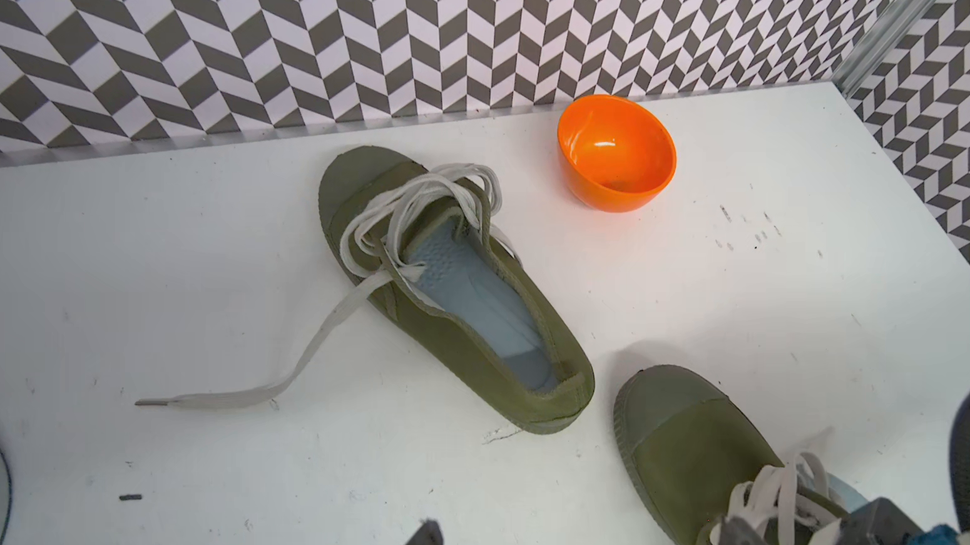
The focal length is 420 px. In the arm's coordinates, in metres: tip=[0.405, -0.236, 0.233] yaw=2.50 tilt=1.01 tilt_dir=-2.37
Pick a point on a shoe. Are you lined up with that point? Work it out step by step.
Shoe: pixel (707, 468)
Where the gripper would land if lowered straight down: (468, 530)
Gap right in the image ≈ 0.150 m
Gap up in the image ≈ 0.033 m
Image right, in the arm's axes = (cos(yaw), sin(yaw)) = (cos(2.50), sin(2.50)) = (-0.801, 0.598)
Image up, in the arm's axes = (-sin(yaw), cos(yaw)) = (-0.598, -0.801)
Move = gap right × image right + gap up × image up = 0.150 × (-0.801, 0.598) + 0.033 × (-0.598, -0.801) = (-0.140, 0.063) m
New position = tip + move = (0.405, -0.236) + (-0.140, 0.063) = (0.265, -0.173) m
Length of the move = √((-0.140)² + 0.063²) = 0.154 m
Lined up (within 0.02 m)? 0.154 ≥ 0.02, so no
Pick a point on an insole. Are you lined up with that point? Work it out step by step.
Insole: pixel (460, 284)
Where the gripper would land if lowered straight down: (468, 530)
Gap right in the image ≈ -0.021 m
Gap up in the image ≈ 0.138 m
Image right, in the arm's axes = (cos(yaw), sin(yaw)) = (cos(2.50), sin(2.50)) = (-0.801, 0.598)
Image up, in the arm's axes = (-sin(yaw), cos(yaw)) = (-0.598, -0.801)
Move = gap right × image right + gap up × image up = -0.021 × (-0.801, 0.598) + 0.138 × (-0.598, -0.801) = (-0.066, -0.123) m
New position = tip + move = (0.405, -0.236) + (-0.066, -0.123) = (0.339, -0.359) m
Length of the move = √((-0.066)² + (-0.123)²) = 0.140 m
Lined up (within 0.02 m)? 0.140 ≥ 0.02, so no
